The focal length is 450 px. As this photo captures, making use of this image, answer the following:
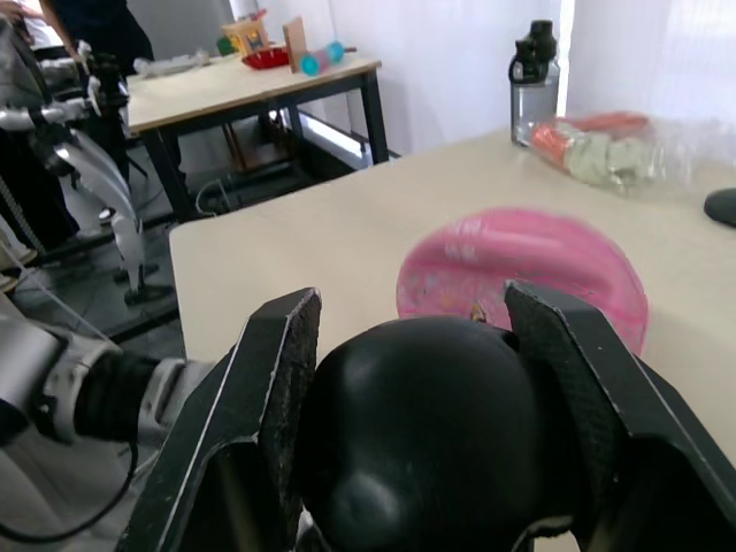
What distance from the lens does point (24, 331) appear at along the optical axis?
0.31m

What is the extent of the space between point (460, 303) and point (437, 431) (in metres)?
0.30

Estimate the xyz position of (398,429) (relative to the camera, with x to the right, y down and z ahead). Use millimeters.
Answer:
(4, 23, 65)

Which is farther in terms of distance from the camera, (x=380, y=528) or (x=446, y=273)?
(x=446, y=273)

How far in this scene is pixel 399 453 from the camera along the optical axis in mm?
64

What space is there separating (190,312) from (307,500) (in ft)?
1.76

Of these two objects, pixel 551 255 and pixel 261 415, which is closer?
pixel 261 415

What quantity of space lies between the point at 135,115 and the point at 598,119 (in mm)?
1250

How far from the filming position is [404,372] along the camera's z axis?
0.07 metres

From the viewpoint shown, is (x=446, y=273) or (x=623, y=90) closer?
(x=446, y=273)

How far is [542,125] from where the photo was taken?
71.5 centimetres

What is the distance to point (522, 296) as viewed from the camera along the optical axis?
0.09 metres

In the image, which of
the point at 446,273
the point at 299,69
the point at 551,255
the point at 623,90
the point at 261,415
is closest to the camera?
the point at 261,415

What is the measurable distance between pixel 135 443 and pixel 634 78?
0.89 meters

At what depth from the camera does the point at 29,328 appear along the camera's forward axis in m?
0.32

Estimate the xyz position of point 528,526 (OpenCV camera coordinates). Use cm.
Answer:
(2.2, 3.5, 6.1)

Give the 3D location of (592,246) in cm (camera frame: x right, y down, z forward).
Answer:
(14.4, -1.6, 28.7)

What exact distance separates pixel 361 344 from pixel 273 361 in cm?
1.8

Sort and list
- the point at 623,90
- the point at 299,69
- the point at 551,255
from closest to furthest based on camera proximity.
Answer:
1. the point at 551,255
2. the point at 623,90
3. the point at 299,69

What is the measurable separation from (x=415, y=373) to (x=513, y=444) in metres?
0.02

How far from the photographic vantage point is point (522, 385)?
0.07m

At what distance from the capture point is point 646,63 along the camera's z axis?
73.6 cm

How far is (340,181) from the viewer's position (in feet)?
2.71
